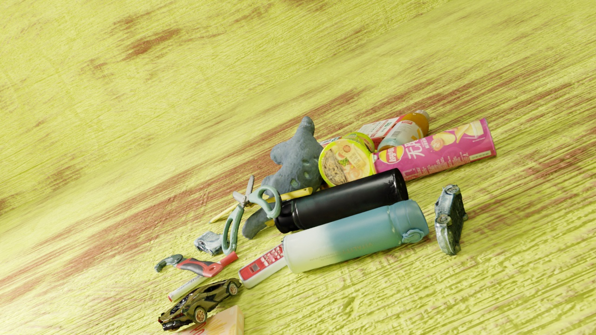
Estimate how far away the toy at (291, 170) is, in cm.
93.8
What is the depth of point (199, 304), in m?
0.652
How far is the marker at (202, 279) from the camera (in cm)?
80.4
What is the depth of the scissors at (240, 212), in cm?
83.3
